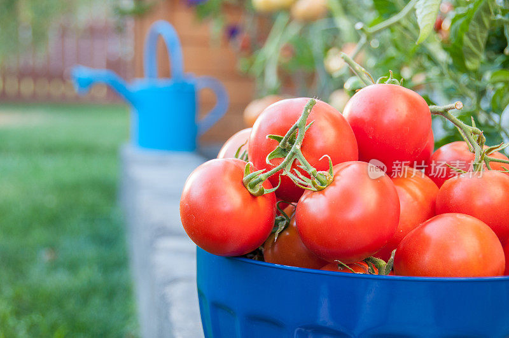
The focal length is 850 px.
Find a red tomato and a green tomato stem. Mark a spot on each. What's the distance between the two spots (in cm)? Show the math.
Red tomato: at (312, 144), depth ≈ 58.4 cm
Green tomato stem: at (291, 153), depth ≈ 55.7 cm
Gap in the image plane ≈ 1.7 cm
Depth gap = 58.4 - 55.7 = 2.7 cm
Total distance = √(gap in the image plane² + depth gap²) = √(1.7² + 2.7²) = 3.2 cm
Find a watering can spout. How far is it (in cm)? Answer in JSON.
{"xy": [99, 76], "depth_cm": 200.3}
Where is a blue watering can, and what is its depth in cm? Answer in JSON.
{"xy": [160, 97], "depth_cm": 213.9}
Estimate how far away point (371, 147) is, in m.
0.612
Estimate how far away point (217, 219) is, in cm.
57.4
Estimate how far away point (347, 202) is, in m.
0.556
